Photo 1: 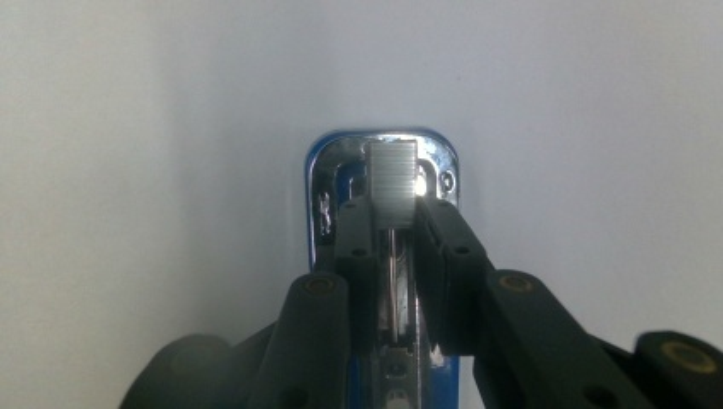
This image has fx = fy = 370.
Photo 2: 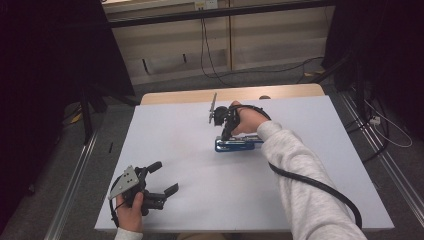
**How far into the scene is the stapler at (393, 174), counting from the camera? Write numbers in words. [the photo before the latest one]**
nine centimetres

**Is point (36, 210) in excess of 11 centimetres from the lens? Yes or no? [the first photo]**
yes

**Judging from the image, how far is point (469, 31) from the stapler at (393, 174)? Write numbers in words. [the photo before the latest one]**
eight centimetres

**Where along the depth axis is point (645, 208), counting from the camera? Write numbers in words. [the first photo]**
fifteen centimetres

